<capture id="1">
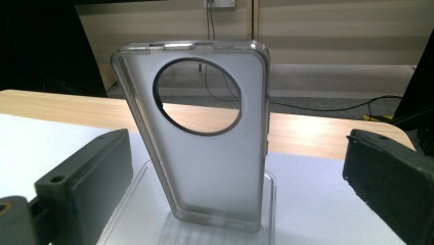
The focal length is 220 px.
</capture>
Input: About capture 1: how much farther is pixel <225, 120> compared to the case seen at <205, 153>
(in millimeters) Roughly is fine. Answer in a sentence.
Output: Pixel <225, 120> is 198 millimetres farther back.
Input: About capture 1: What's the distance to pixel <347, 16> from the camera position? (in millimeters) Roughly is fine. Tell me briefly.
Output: Looks like 1116 millimetres.
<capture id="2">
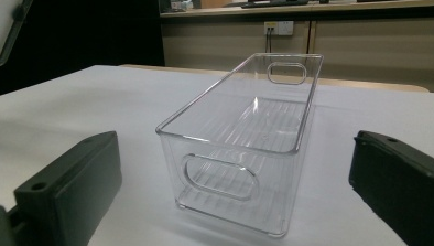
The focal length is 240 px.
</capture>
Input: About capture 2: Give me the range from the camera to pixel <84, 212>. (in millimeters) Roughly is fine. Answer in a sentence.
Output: It's about 63 millimetres away.
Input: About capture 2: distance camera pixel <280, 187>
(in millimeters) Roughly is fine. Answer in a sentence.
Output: Pixel <280, 187> sits about 148 millimetres away.
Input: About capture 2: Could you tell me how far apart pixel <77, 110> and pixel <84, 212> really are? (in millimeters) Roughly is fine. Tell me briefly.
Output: Roughly 406 millimetres in a straight line.
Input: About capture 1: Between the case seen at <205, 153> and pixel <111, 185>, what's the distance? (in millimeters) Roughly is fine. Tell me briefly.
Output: Close to 82 millimetres.
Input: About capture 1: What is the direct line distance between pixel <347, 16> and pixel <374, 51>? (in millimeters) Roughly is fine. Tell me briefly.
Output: About 259 millimetres, straight-line.
